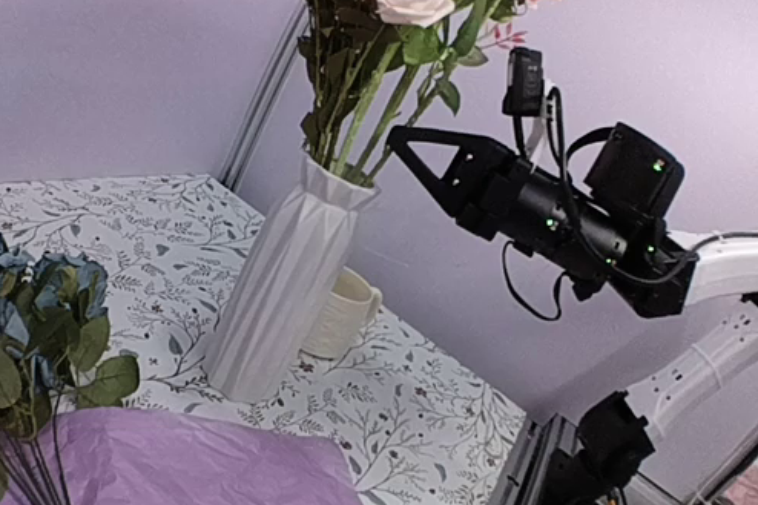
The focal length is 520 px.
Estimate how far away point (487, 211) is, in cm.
36.4
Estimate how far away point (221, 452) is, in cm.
40.3
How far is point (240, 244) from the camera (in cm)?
77.0
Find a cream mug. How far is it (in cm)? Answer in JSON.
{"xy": [342, 310], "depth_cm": 59.3}
